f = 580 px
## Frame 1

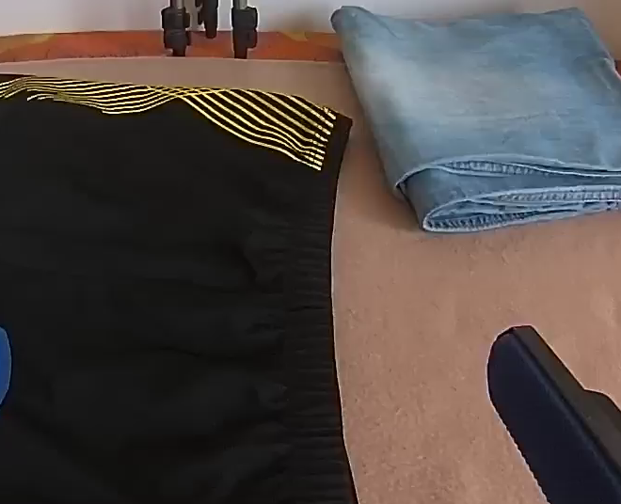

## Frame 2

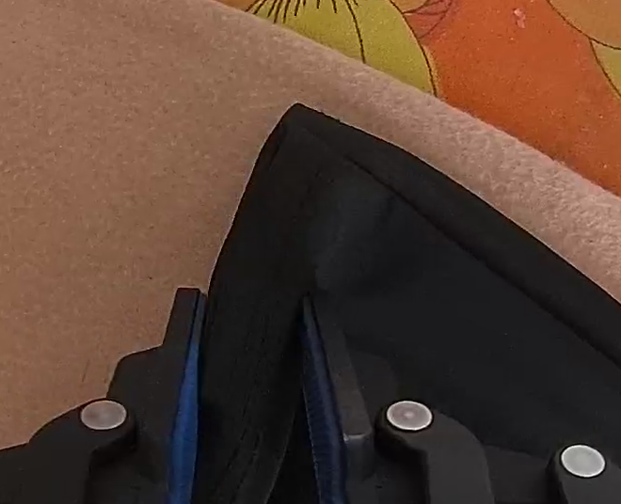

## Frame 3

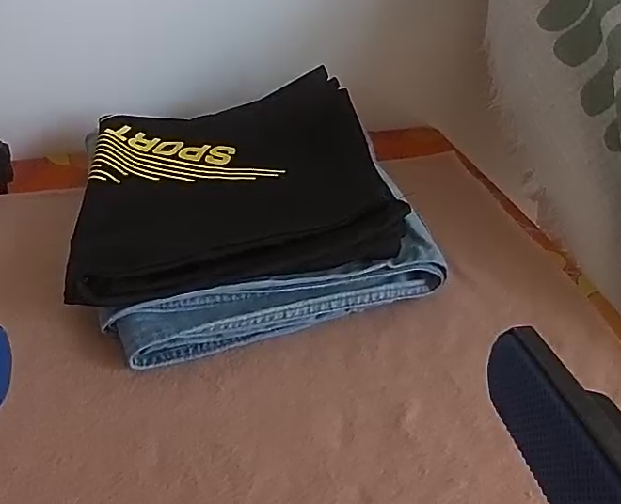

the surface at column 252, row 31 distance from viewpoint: 22.3 in
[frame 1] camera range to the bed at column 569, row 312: 12.6 in
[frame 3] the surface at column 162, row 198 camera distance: 17.3 in
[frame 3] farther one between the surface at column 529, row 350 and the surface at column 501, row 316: The surface at column 501, row 316
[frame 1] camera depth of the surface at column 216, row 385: 10.4 in
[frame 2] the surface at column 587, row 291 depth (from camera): 4.9 in
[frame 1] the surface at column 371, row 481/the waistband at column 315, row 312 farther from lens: The waistband at column 315, row 312
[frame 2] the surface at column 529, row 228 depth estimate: 5.3 in
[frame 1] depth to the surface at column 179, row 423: 9.8 in
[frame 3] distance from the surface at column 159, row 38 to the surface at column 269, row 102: 5.2 in
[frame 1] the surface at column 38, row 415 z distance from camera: 9.5 in
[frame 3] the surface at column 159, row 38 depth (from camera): 21.3 in
